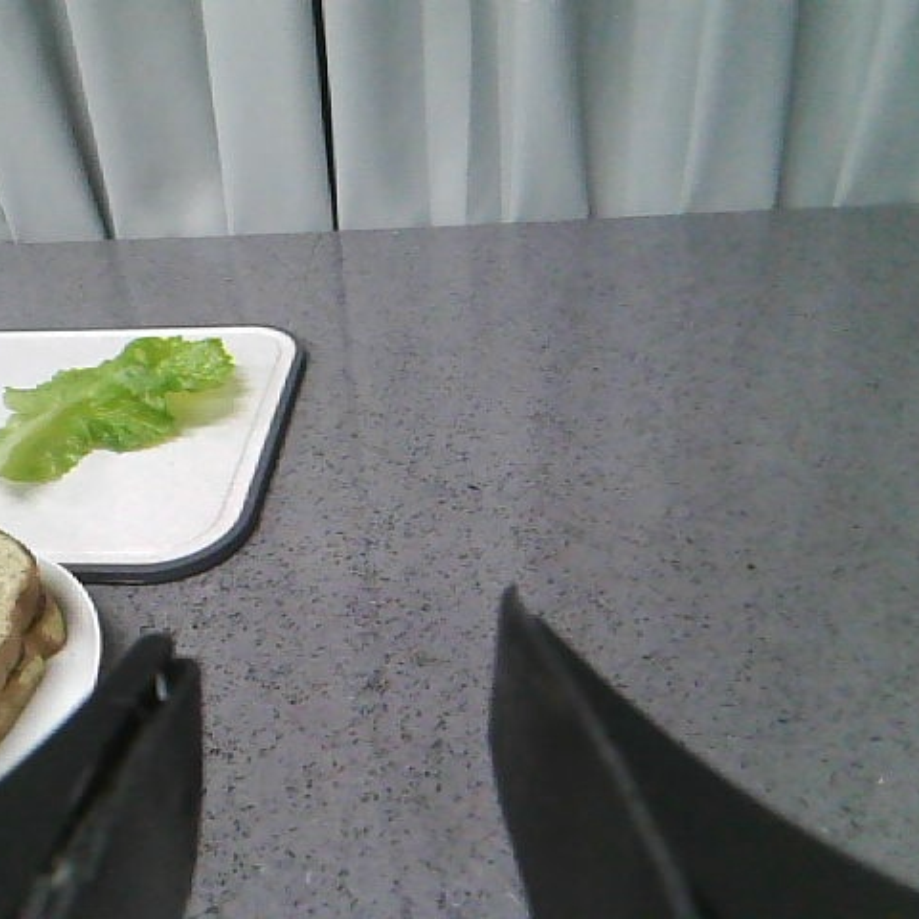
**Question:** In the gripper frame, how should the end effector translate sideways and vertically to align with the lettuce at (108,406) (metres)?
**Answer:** Left: 0.124 metres, down: 0.096 metres

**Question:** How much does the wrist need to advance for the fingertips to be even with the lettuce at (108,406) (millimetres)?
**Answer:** 395 millimetres

